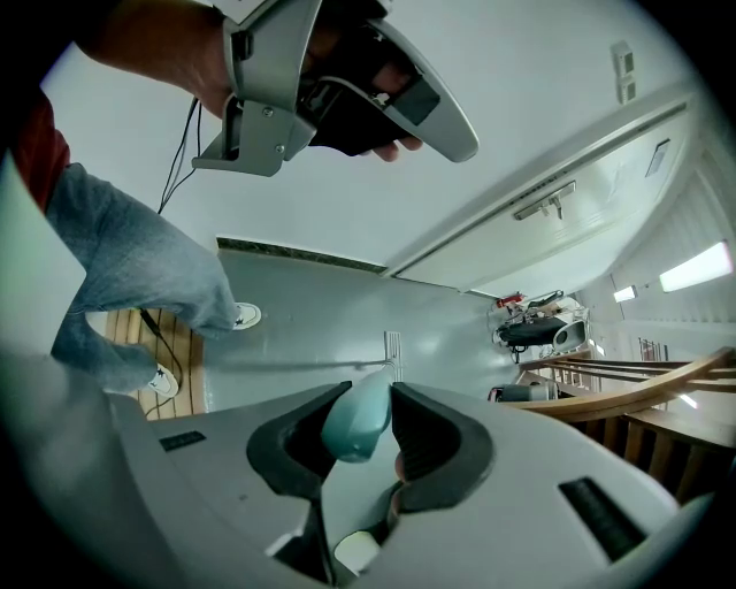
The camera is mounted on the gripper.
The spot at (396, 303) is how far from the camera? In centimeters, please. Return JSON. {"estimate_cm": 133.8}
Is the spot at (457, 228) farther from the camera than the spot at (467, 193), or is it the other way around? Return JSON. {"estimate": "spot at (457, 228)"}
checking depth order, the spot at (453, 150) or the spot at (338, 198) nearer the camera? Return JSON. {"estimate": "spot at (453, 150)"}
